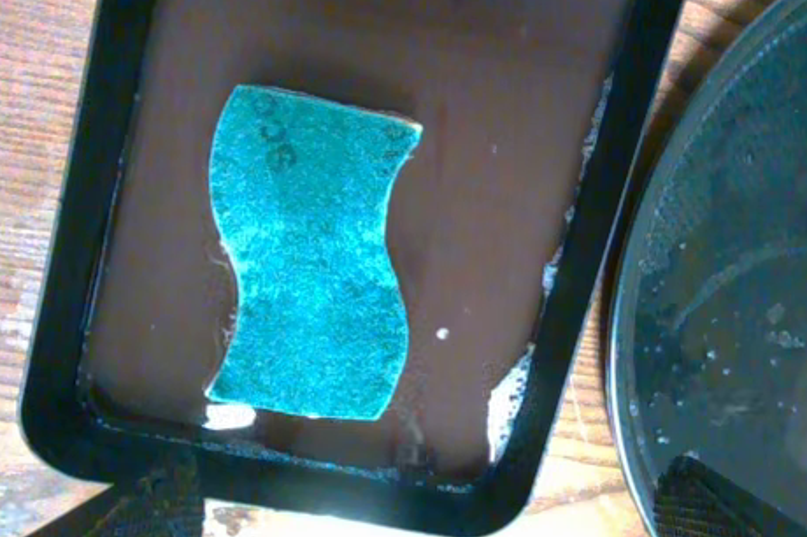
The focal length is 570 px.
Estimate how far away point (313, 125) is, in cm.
21.7
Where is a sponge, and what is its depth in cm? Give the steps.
Location: (311, 153)
Edge pixels: (299, 414), (317, 99)
Apparent span = √((317 - 299)² + (414 - 99)²) = 316 px
Actual span ≈ 12.6 cm
Distance = focal length × actual span / apparent span = 570 × 12.6 / 316 = 22.7 cm
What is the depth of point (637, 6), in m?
0.229
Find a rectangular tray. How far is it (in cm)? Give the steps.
Location: (113, 397)
Edge pixels: (69, 160), (601, 265)
Apparent span = √((601 - 69)² + (265 - 160)²) = 542 px
Actual span ≈ 19.2 cm
Distance = focal length × actual span / apparent span = 570 × 19.2 / 542 = 20.2 cm
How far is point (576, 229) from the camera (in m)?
0.239
